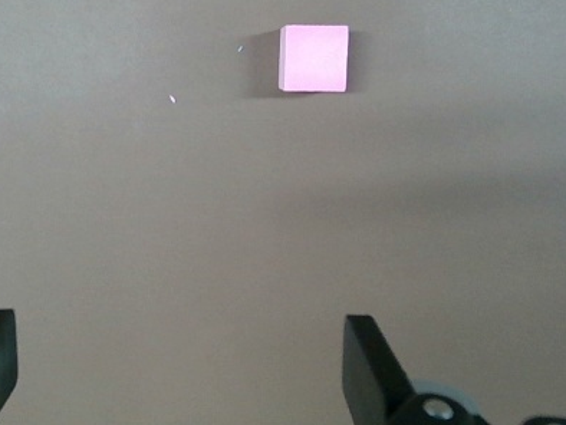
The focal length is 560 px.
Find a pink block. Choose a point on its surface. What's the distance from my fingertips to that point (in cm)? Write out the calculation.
Where the fingertips would meet: at (180, 342), depth ≈ 16.4 cm
Pink block: at (315, 50), depth ≈ 53.1 cm
Ahead = object depth - fingertip depth = 53.1 - 16.4 = 36.7 cm
Right of the fingertips ≈ 10.5 cm
Down from the fingertips ≈ -14.0 cm
Distance = √(ahead² + right² + down²) = √(36.7² + 10.5² + (-14.0)²) = 40.7 cm
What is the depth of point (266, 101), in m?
0.597
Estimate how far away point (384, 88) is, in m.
0.593
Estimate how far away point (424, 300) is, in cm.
61.7
